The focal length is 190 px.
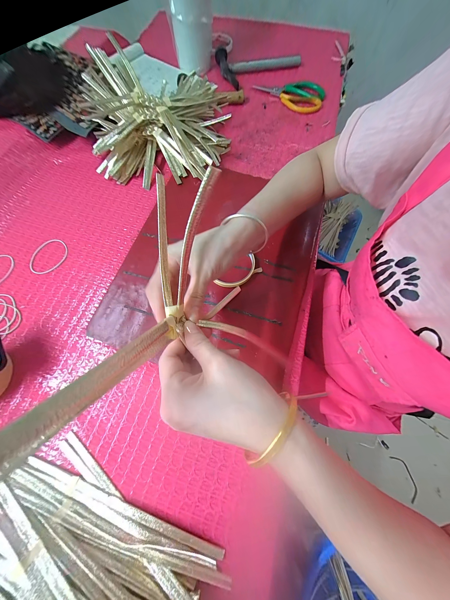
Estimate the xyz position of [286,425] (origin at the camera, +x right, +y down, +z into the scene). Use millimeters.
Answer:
(38, 77, 119)

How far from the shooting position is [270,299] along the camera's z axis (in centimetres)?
30.7

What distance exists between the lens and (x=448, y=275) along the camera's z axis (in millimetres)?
167

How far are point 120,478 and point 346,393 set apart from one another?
1.280 ft

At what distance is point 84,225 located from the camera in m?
0.388

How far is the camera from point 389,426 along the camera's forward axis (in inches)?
14.51

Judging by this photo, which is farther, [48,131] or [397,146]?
[48,131]

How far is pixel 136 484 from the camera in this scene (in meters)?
0.257

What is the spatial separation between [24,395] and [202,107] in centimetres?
61.2

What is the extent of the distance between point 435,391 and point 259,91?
27.92 inches

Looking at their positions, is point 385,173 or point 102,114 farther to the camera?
point 102,114

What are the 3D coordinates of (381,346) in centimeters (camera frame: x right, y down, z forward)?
(17.1, 5.1, 21.3)

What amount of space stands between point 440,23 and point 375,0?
34.3cm

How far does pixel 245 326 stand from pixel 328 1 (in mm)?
1287

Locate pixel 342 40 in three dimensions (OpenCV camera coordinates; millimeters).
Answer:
(342, -755, 567)

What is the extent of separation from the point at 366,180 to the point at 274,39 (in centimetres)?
60.1

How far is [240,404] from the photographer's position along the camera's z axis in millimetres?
117

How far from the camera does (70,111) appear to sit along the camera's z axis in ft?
1.449

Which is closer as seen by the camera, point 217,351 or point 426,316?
point 217,351

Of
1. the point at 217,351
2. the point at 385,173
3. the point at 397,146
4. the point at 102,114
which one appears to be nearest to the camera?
the point at 217,351

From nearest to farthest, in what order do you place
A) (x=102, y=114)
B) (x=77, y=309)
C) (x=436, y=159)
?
1. (x=436, y=159)
2. (x=77, y=309)
3. (x=102, y=114)

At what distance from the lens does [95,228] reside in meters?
0.386

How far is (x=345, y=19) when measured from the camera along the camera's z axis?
31.56 inches
